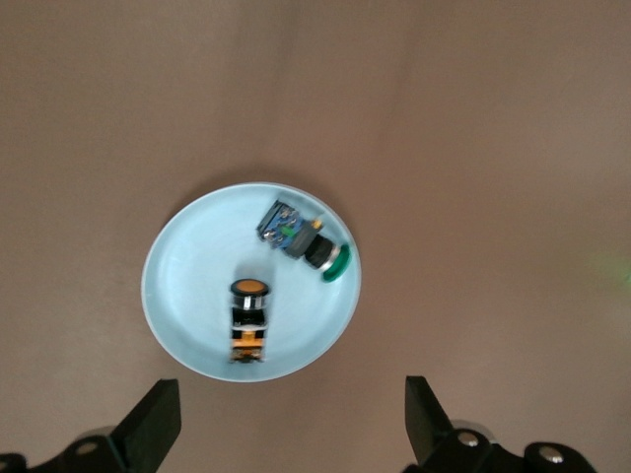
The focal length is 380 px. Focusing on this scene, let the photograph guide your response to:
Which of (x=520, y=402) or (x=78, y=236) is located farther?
(x=520, y=402)

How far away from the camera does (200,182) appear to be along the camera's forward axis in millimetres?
313

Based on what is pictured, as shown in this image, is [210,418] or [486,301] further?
[486,301]

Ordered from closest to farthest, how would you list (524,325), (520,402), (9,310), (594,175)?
(9,310) → (594,175) → (524,325) → (520,402)

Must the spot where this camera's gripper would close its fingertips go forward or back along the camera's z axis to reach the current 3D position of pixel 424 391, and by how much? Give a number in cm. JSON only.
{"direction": "back", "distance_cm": 3.0}

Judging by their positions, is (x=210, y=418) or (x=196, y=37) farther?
(x=210, y=418)

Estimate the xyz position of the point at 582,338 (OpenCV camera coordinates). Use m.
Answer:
(0.335, 0.124, 0.481)

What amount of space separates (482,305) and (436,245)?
0.101 meters

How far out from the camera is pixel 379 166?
34.7 centimetres

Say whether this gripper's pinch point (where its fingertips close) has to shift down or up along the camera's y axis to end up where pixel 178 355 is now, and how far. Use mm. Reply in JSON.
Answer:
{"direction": "down", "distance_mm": 38}

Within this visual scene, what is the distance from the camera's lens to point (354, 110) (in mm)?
327

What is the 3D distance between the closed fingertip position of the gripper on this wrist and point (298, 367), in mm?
211

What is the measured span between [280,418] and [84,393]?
0.188 m

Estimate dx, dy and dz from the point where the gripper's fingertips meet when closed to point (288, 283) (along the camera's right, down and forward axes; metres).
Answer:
(-0.018, -0.023, 0.191)

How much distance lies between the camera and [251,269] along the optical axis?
0.342 meters

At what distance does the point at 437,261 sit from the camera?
0.392 m

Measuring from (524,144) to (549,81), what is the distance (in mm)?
62

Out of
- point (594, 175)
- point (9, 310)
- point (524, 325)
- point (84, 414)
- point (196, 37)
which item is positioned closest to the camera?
point (196, 37)

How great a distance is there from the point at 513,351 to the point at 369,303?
0.684 ft

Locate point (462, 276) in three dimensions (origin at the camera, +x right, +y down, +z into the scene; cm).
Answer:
(15.4, 3.8, 40.6)

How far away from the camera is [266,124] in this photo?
313 mm

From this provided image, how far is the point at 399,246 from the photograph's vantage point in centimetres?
37.6

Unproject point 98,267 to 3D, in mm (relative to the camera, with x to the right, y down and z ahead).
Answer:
(-181, 22, 312)

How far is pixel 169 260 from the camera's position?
320 mm

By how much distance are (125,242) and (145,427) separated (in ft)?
0.738

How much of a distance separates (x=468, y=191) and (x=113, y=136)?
12.54 inches

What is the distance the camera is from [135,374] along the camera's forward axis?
0.347 m
